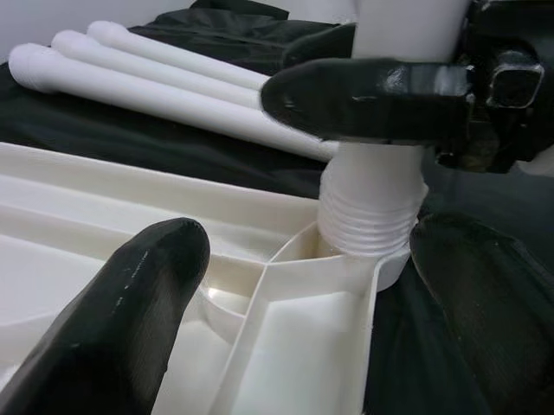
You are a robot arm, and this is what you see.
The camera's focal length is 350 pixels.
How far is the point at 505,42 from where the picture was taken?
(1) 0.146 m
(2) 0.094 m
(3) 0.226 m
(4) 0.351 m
2
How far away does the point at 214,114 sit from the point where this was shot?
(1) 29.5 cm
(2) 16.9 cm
1
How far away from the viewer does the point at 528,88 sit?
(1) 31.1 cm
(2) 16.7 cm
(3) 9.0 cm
3
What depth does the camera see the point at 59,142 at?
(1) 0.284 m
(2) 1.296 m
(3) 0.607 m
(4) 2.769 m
1
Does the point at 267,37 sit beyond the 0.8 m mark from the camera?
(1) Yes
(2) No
2
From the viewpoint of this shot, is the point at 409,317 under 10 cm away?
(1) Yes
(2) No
2
